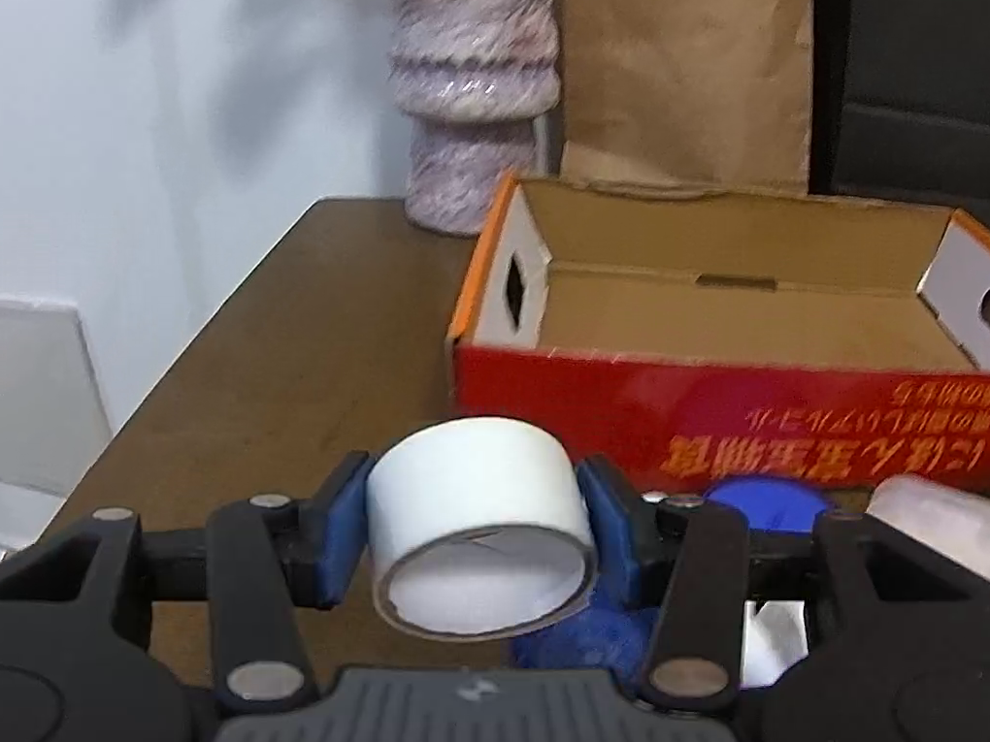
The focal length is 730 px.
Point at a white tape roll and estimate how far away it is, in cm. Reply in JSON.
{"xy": [476, 513], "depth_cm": 11.5}
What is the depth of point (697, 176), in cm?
56.2
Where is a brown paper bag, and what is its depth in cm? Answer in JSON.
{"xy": [686, 17], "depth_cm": 52.4}
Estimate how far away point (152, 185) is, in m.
0.713
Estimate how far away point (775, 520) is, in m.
0.259
